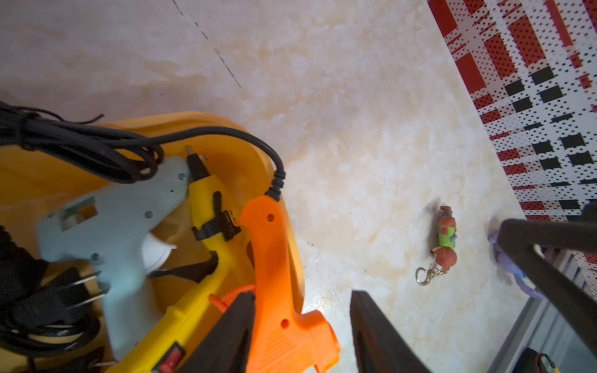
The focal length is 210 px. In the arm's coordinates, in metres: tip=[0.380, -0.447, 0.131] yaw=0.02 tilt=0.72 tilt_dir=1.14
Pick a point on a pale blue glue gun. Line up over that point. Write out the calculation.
Pale blue glue gun: at (98, 229)
Where the gripper would land: (288, 289)
Error right in the picture ~ -0.111 m
Error up in the picture ~ 0.030 m
Picture right, in the arm's axes = (cos(yaw), sin(yaw)) = (cos(0.02), sin(0.02)) = (1.000, 0.020)
Picture up, in the arm's axes = (-sin(yaw), cos(yaw)) = (-0.020, 1.000)
Move = error right * picture right + error up * picture up = -0.111 * (1.000, 0.020) + 0.030 * (-0.020, 1.000) = (-0.112, 0.028) m
Goal = tip + move = (0.380, -0.447) + (-0.112, 0.028) = (0.268, -0.419) m
Distance to move = sqrt((-0.112)**2 + 0.028**2) = 0.115 m
Already lined up (within 0.02 m)? 0.115 >= 0.02, so no
